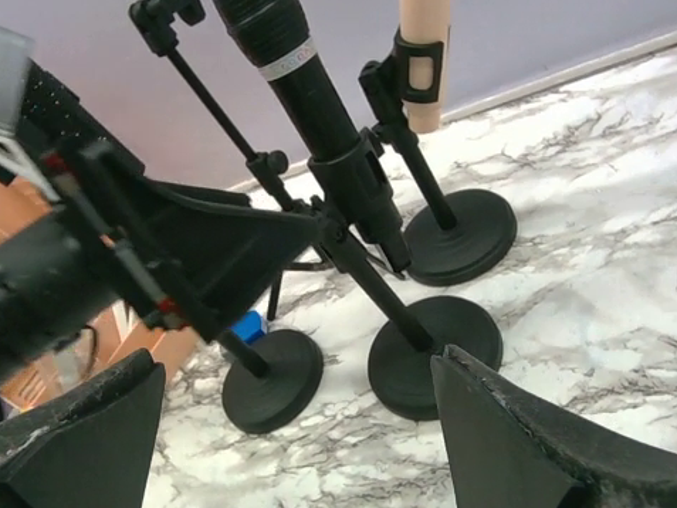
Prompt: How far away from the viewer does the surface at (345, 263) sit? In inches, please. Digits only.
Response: 14.9

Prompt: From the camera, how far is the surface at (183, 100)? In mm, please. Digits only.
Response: 787

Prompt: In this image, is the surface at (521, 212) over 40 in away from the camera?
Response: No.

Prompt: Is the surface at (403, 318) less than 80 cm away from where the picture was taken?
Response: Yes.

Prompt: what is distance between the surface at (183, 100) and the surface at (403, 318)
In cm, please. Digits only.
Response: 52.6

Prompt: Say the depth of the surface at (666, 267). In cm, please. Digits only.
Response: 41.0

